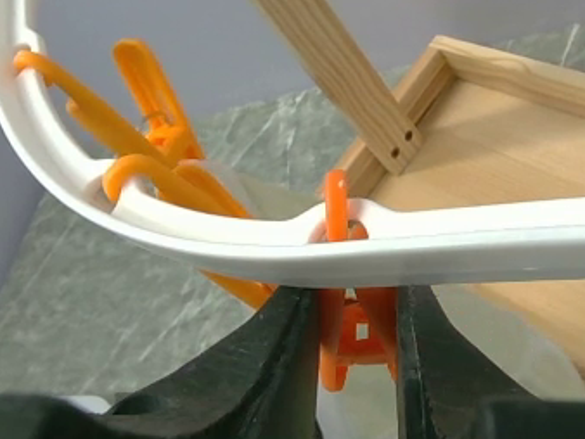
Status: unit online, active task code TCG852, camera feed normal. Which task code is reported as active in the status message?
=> The active task code is TCG852.
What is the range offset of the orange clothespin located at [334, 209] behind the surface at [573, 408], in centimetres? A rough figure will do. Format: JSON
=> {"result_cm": 8}
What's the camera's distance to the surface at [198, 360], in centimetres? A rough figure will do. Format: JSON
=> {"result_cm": 9}
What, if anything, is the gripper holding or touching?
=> The gripper appears to be holding an orange clip that hangs from a white curved bar.
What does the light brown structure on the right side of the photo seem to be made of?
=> It seems to be made of wood.
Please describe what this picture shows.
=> A black gripper is positioned at an orange clip on a white curved rail bearing several other orange clips, with a light wooden structure and a grey, marbled surface in the background.
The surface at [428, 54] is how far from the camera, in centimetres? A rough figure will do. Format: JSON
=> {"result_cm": 67}
